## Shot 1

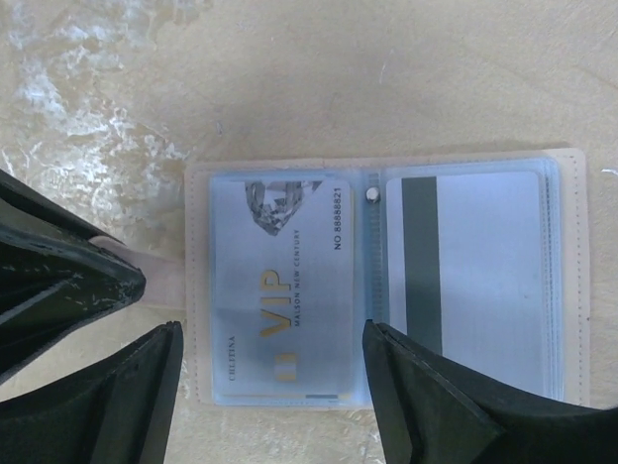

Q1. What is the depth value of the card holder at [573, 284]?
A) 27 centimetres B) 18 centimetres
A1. B

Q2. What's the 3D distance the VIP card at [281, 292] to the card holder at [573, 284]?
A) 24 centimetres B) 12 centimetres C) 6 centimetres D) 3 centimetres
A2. B

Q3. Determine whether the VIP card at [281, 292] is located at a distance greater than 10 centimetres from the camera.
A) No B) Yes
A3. B

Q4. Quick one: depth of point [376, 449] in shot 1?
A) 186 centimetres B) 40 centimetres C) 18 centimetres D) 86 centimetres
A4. C

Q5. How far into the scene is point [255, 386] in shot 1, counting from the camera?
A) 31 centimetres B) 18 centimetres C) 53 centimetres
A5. B

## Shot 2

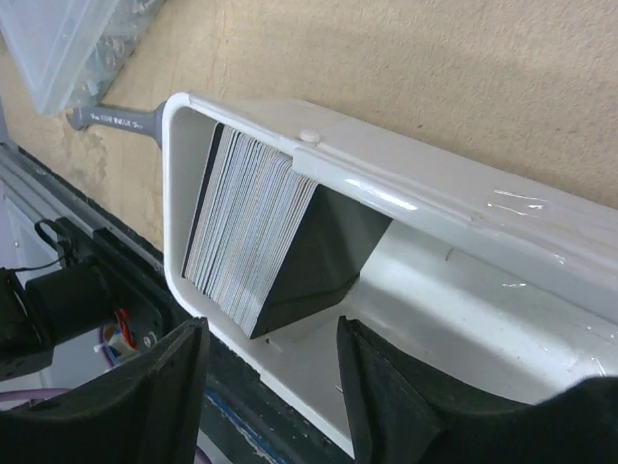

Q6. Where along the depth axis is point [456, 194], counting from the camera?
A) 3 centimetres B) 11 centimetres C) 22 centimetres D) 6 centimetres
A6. B

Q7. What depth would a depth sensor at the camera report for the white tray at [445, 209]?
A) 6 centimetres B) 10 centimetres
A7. B

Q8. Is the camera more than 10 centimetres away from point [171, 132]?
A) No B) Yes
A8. B

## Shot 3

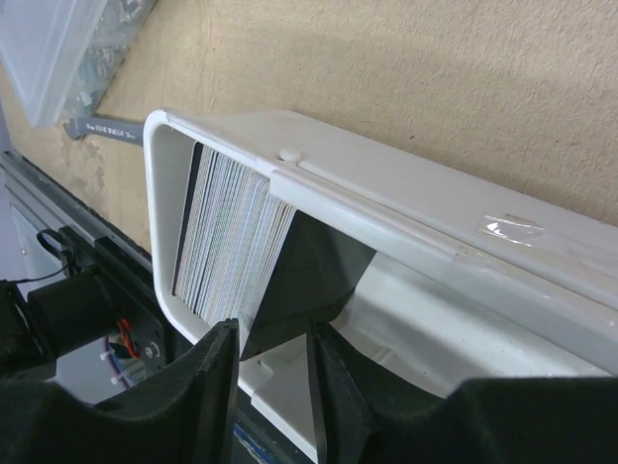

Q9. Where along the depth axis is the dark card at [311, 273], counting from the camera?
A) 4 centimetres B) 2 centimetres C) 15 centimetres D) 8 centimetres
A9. C

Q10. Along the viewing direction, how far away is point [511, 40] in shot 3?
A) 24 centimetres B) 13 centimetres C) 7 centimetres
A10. B

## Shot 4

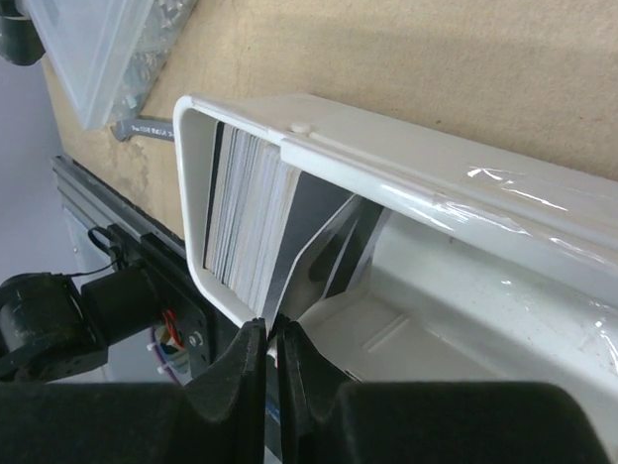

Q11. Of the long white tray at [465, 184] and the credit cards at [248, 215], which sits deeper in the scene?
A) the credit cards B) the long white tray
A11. A

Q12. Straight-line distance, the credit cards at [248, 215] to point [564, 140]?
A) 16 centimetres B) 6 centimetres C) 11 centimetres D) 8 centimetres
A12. C

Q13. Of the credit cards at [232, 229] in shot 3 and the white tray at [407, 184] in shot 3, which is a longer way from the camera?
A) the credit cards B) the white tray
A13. A

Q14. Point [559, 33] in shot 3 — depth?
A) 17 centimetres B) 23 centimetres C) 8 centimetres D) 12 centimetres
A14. D

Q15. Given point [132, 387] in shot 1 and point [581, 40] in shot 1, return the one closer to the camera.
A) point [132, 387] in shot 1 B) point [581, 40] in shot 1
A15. A

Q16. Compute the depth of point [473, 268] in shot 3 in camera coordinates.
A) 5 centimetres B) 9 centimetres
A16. B

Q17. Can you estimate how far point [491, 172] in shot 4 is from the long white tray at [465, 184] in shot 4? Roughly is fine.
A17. 2 centimetres.

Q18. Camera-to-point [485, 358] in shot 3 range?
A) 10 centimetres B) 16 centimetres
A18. B

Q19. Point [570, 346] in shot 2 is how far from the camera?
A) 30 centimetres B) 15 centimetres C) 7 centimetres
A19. B

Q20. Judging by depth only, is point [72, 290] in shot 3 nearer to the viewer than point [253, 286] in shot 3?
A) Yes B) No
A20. B

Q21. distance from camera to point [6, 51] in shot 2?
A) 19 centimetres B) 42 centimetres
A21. B

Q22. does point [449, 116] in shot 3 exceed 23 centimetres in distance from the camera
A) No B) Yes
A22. A

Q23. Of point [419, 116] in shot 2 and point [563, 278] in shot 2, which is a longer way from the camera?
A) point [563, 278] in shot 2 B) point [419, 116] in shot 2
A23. B

